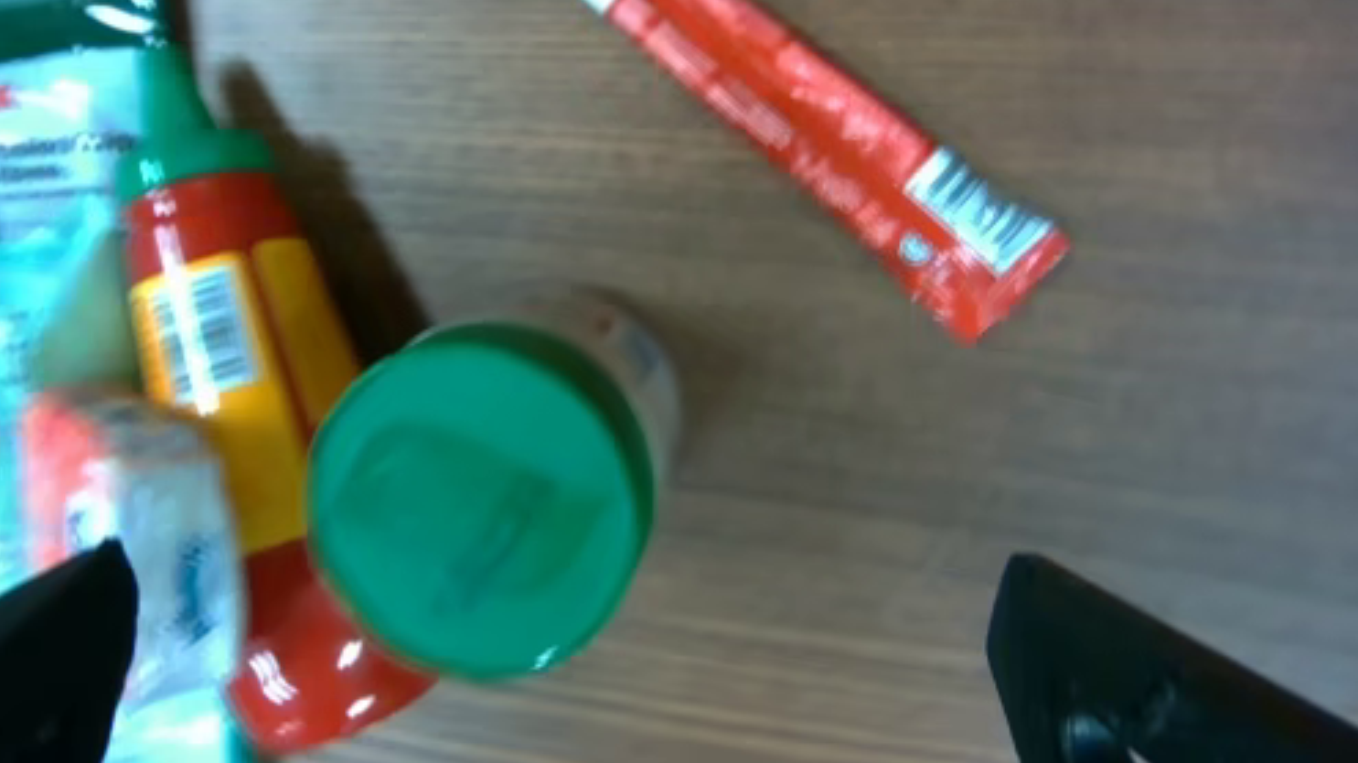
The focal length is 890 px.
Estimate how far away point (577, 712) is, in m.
0.255
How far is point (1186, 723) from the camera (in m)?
0.066
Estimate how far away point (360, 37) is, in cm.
25.0
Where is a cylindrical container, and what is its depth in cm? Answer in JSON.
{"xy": [495, 445], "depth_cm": 16.3}
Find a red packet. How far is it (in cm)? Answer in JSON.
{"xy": [964, 242], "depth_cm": 21.0}
